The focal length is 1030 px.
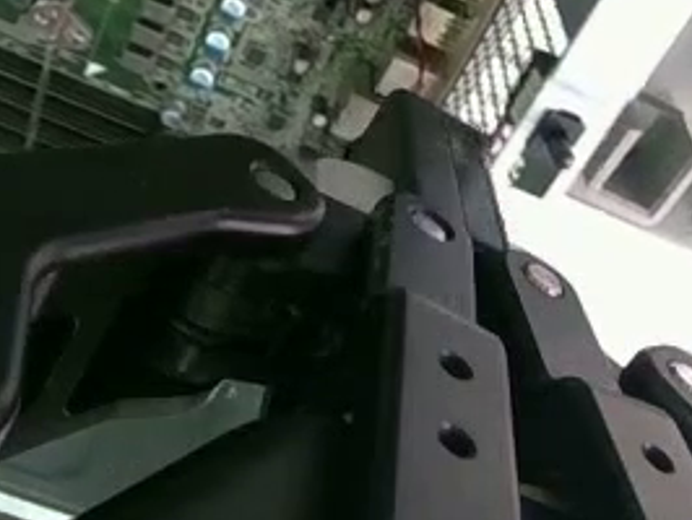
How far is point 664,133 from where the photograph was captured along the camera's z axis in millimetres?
366

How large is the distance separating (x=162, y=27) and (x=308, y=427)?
0.936 ft

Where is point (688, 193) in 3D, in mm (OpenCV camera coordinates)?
(134, -26, 400)

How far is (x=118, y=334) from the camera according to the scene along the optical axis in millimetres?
104

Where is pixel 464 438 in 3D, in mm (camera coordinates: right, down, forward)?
(10, 15, 86)

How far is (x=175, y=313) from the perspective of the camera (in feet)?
0.35

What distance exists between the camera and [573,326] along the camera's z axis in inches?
4.69

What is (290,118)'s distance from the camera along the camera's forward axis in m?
0.37

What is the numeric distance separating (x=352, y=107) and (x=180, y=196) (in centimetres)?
24.0

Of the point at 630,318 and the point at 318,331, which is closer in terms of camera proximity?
the point at 318,331

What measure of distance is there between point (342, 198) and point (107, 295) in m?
0.04

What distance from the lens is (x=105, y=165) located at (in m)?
0.10

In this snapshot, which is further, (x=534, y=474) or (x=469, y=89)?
(x=469, y=89)

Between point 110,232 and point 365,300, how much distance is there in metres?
0.03

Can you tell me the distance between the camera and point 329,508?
0.08 meters

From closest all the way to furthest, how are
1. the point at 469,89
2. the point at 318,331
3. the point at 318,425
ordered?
the point at 318,425
the point at 318,331
the point at 469,89

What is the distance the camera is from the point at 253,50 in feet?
1.17

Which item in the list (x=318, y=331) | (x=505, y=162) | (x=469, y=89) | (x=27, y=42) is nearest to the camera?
(x=318, y=331)

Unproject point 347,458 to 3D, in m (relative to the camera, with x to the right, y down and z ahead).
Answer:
(0.000, 0.016, 0.087)

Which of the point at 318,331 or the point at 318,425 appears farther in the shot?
the point at 318,331

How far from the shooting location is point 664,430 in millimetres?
100

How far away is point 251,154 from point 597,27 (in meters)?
0.10

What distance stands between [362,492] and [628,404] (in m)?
0.04
